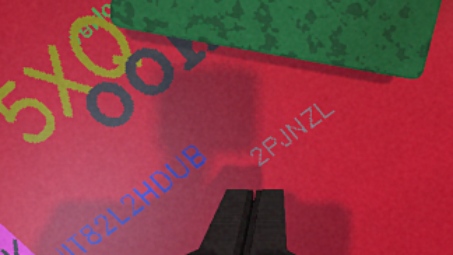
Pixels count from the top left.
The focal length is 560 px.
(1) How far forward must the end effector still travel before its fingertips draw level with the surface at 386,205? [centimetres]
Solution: Close to 7.3 centimetres.
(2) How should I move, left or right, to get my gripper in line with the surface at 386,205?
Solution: right
